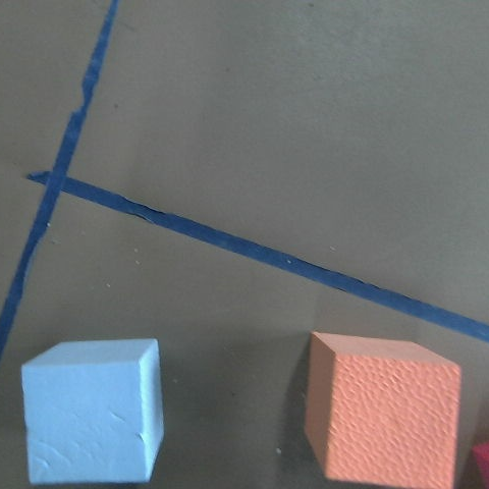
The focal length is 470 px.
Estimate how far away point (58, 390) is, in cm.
22.2
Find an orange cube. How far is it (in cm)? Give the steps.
Position in the image: (384, 396)
Endpoints: (307, 406), (457, 417)
Apparent span = √((457 - 307)² + (417 - 406)²) = 150 px
True span ≈ 7.8 cm
Depth = focal length · true span / apparent span = 470 · 7.8 / 150 = 24.4 cm
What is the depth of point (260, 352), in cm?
28.8
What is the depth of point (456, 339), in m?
0.280
